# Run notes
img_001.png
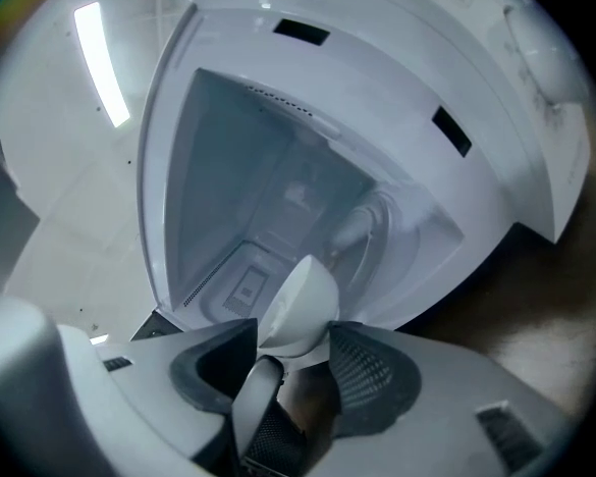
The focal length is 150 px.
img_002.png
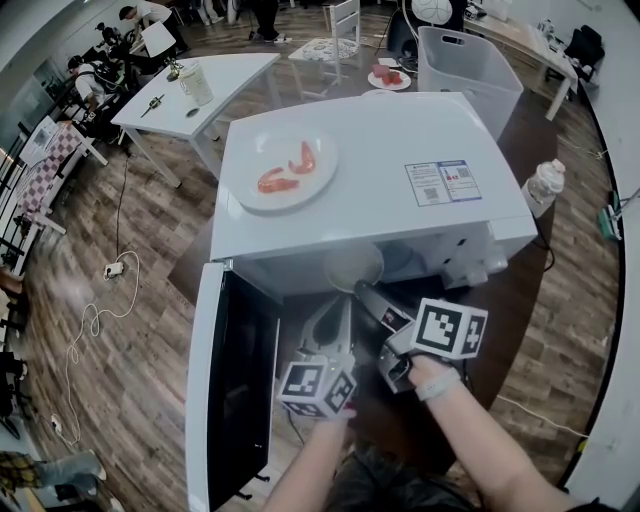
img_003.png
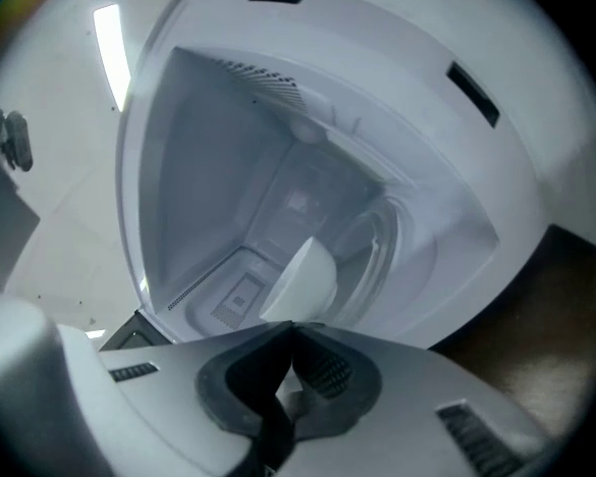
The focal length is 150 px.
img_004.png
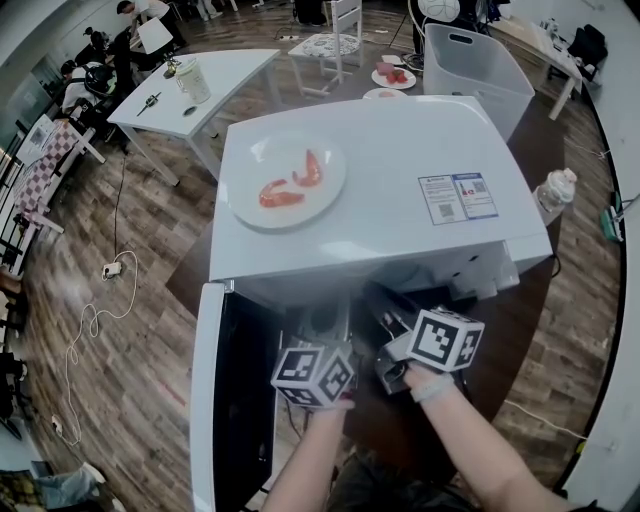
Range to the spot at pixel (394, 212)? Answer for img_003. 5.0 inches
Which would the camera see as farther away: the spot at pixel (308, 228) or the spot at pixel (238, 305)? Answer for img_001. The spot at pixel (308, 228)
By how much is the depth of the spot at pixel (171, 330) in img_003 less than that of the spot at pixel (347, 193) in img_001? 6.3 inches
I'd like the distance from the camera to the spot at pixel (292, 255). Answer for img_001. 16.2 inches
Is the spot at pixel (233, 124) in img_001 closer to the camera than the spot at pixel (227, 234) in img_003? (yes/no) Yes
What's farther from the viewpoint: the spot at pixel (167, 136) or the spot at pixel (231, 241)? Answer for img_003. The spot at pixel (231, 241)
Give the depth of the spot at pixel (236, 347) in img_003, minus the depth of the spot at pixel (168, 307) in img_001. -4.1 inches
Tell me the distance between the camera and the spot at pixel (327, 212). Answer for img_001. 13.5 inches
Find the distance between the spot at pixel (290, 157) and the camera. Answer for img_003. 11.0 inches
